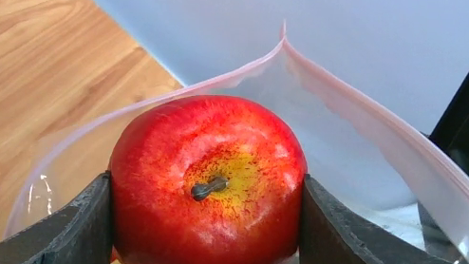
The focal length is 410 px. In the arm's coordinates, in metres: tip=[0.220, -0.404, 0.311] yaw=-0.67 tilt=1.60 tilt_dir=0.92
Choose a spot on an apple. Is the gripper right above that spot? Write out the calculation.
Apple: at (209, 191)
Going straight down, the gripper lands at: (210, 185)
Gap right in the image ≈ -0.013 m
Gap up in the image ≈ -0.017 m
Image right, in the arm's axes = (cos(yaw), sin(yaw)) = (cos(-0.67), sin(-0.67)) = (0.784, -0.621)
Image up, in the arm's axes = (-sin(yaw), cos(yaw)) = (0.621, 0.784)
Move = gap right × image right + gap up × image up = -0.013 × (0.784, -0.621) + (-0.017) × (0.621, 0.784) = (-0.021, -0.005) m
Target = tip + move = (0.220, -0.404) + (-0.021, -0.005) = (0.199, -0.409) m
Length of the move = √((-0.021)² + (-0.005)²) = 0.022 m
Lined up (within 0.02 m)? 0.022 ≥ 0.02, so no
